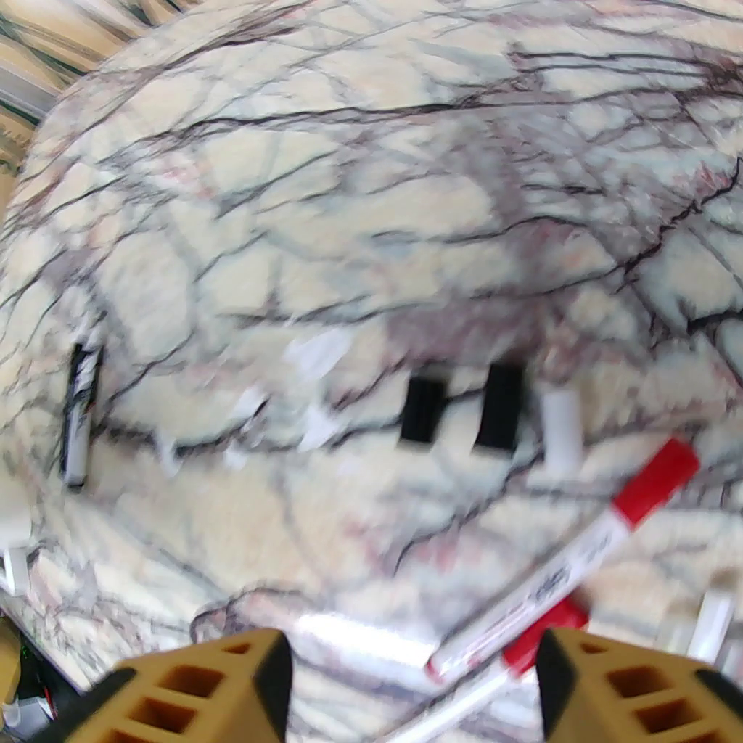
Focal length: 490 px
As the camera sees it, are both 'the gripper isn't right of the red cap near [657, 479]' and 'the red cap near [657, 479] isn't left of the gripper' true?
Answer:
Yes
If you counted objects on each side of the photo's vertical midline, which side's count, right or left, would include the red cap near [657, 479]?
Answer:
Right
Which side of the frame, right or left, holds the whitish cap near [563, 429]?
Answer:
Right
